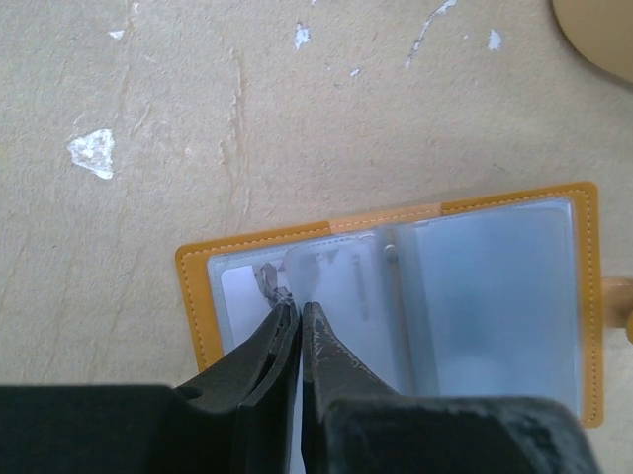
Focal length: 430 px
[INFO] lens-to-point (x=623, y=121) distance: 6.4 inches
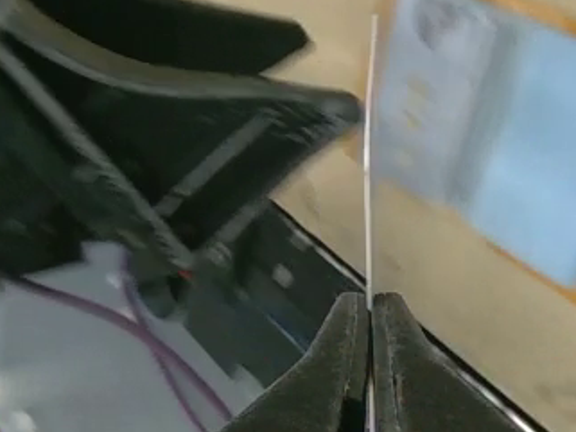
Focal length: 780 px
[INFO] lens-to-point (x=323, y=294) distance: 17.4 inches
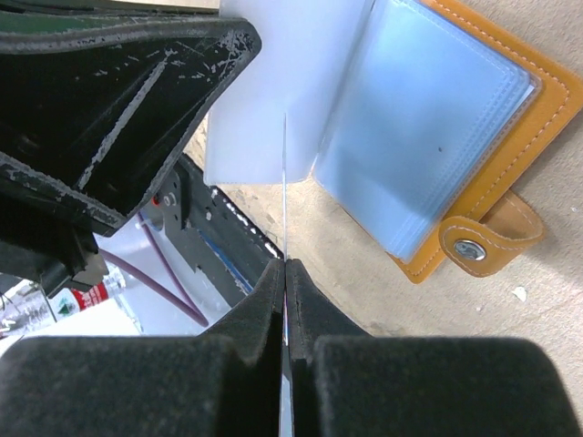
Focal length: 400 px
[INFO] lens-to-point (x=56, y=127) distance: 4.4 inches
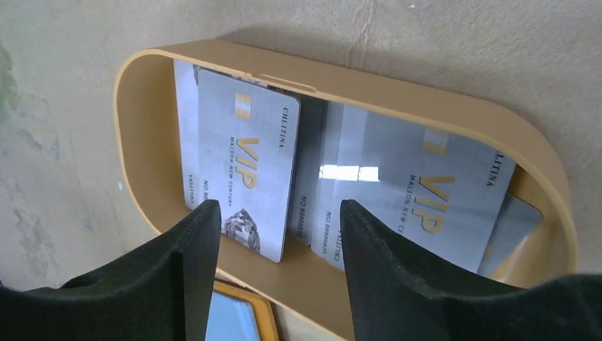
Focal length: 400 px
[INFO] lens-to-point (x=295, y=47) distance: 6.7 inches
